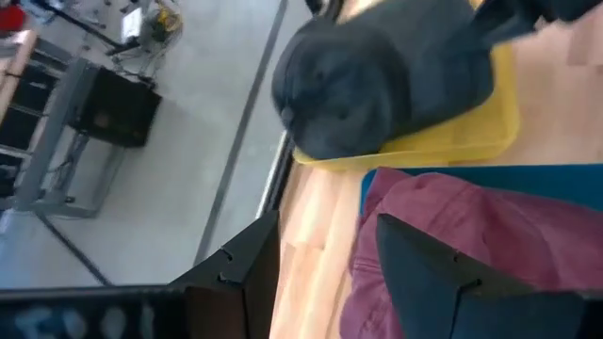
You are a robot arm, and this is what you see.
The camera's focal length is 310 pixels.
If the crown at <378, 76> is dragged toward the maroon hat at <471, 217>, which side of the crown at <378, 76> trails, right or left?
left

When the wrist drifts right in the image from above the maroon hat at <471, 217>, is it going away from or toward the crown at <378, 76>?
away from

